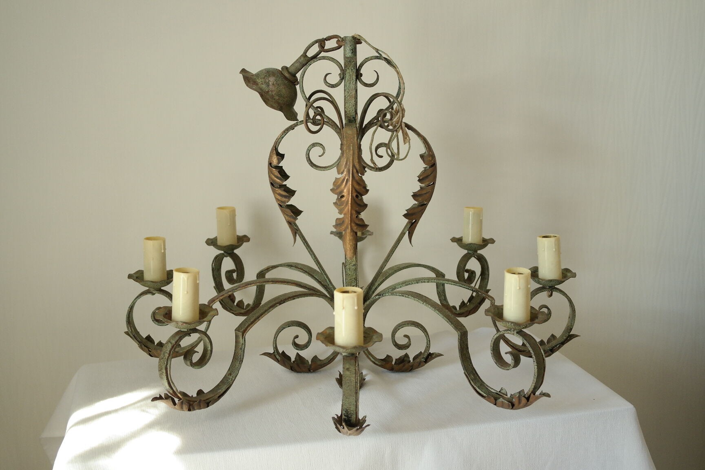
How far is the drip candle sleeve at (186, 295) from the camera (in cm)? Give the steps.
Endpoints: (186, 267), (184, 322)
Physical size ≈ 6.3 cm
Apparent size = √((186 - 184)² + (322 - 267)²) = 55 px
Focal length ≈ 900 px
Distance = focal length · physical size / apparent size = 900 · 6.3 / 55 = 103.1 cm
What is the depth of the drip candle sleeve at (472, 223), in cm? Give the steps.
Endpoints: (473, 206), (472, 243)
Physical size ≈ 5.6 cm
Apparent size = √((473 - 472)² + (243 - 206)²) = 37 px
Distance = focal length · physical size / apparent size = 900 · 5.6 / 37 = 136.2 cm
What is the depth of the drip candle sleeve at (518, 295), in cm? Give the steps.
Endpoints: (516, 267), (516, 323)
Physical size ≈ 6.4 cm
Apparent size = 323 - 267 = 56 px
Distance = focal length · physical size / apparent size = 900 · 6.4 / 56 = 102.9 cm
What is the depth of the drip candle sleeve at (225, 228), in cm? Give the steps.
Endpoints: (225, 206), (227, 245)
Physical size ≈ 6.0 cm
Apparent size = √((227 - 225)² + (245 - 206)²) = 39 px
Distance = focal length · physical size / apparent size = 900 · 6.0 / 39 = 138.5 cm
